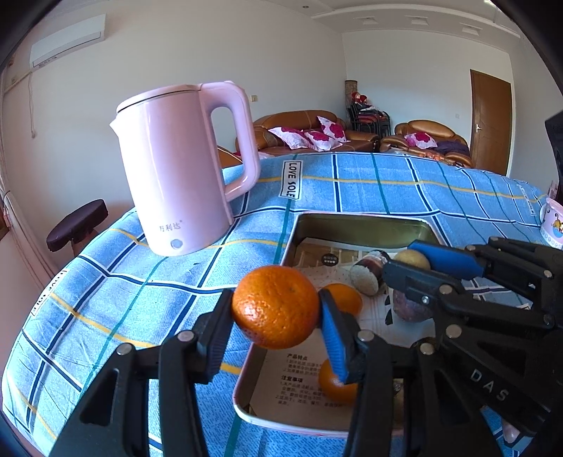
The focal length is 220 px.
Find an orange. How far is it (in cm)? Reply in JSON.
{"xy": [276, 307], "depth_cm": 9.7}
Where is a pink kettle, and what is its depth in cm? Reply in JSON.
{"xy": [163, 127], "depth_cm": 19.8}
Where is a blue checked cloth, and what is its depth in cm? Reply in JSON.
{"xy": [120, 292], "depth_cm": 20.8}
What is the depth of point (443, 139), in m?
2.40
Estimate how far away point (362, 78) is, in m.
3.16
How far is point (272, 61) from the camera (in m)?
2.19
